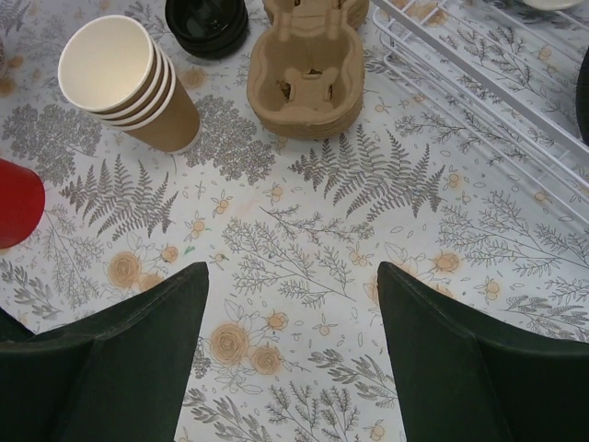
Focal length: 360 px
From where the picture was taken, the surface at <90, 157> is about 44.1 centimetres away.
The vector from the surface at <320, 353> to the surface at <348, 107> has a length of 22.8 centimetres.
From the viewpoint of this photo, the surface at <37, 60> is 49.0 centimetres away.
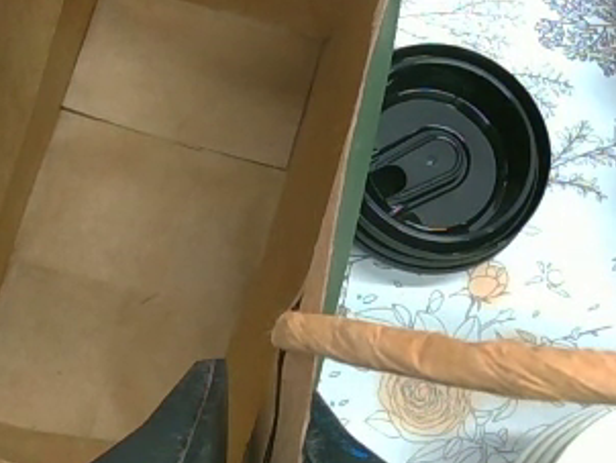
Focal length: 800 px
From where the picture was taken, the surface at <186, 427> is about 10.5 centimetres away.
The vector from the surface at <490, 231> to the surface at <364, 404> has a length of 9.0 centimetres.
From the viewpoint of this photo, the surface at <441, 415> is 34.0 centimetres away.
